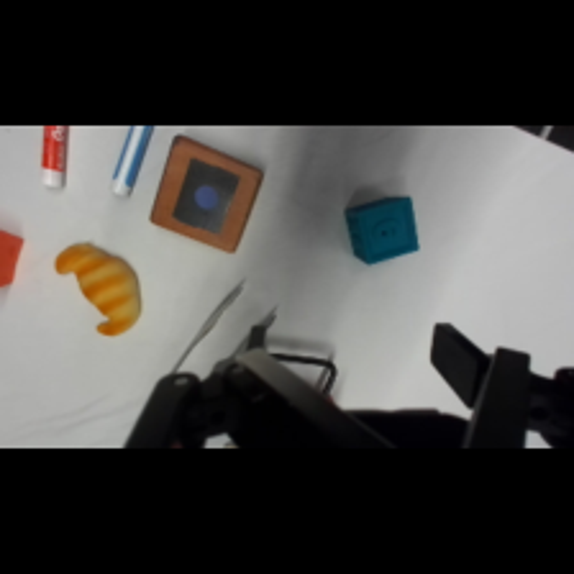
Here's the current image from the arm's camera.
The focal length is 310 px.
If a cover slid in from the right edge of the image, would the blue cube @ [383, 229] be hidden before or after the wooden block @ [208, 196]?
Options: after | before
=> before
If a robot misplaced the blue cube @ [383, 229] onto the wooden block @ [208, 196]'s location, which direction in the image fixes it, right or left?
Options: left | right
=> right
